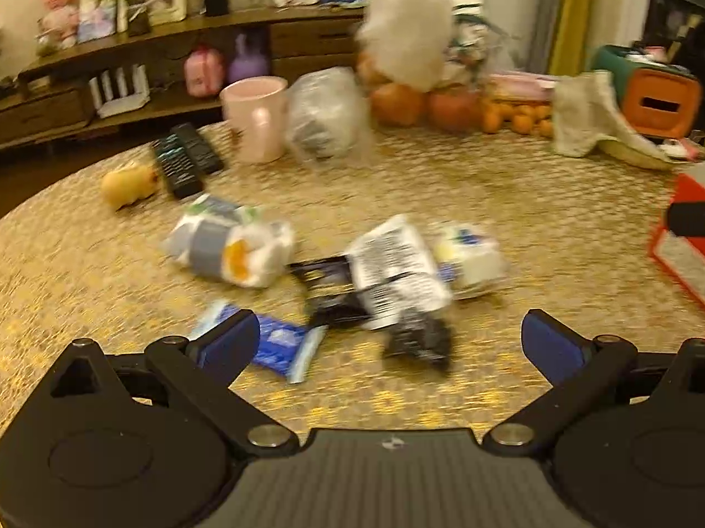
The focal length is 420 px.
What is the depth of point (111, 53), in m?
1.383
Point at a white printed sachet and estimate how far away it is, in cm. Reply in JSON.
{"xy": [396, 272], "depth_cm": 32.3}
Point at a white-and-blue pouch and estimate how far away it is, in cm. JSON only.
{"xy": [471, 253], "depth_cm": 32.8}
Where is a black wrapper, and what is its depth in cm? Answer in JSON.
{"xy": [335, 289], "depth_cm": 31.0}
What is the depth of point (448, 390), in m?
0.273
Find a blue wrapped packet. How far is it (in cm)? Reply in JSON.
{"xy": [279, 344], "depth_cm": 28.3}
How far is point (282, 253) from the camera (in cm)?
35.5
